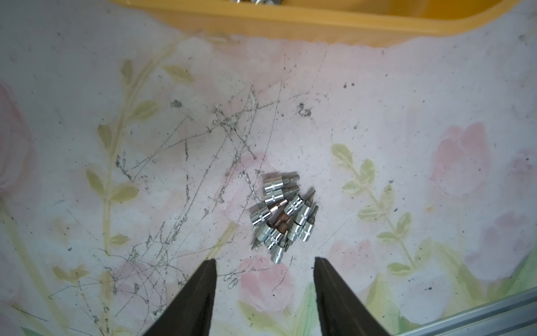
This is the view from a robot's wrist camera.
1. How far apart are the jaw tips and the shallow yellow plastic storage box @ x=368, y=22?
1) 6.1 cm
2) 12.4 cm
2
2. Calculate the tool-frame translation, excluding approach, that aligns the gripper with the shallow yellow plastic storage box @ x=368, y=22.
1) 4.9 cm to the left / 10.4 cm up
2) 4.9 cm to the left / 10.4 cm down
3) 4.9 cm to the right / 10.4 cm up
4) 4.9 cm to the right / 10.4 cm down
3
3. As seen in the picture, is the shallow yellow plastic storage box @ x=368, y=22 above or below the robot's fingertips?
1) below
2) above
2
